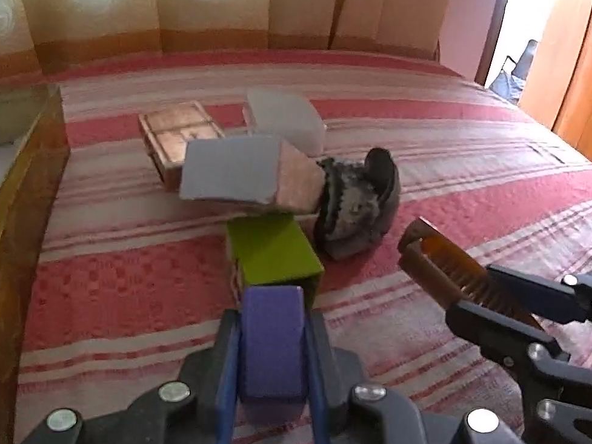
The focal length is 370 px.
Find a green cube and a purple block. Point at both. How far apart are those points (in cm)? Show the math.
Green cube: pixel (270, 248), depth: about 15.2 cm
Purple block: pixel (274, 317), depth: about 11.1 cm
Gap in the image plane: about 1.9 cm
Depth gap = 15.2 - 11.1 = 4.1 cm
Distance = sqrt(gap in the image plane^2 + depth gap^2) = sqrt(1.9^2 + 4.1^2) = 4.5 cm
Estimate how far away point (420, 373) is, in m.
0.146
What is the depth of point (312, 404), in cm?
8.5
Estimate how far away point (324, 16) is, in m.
0.487
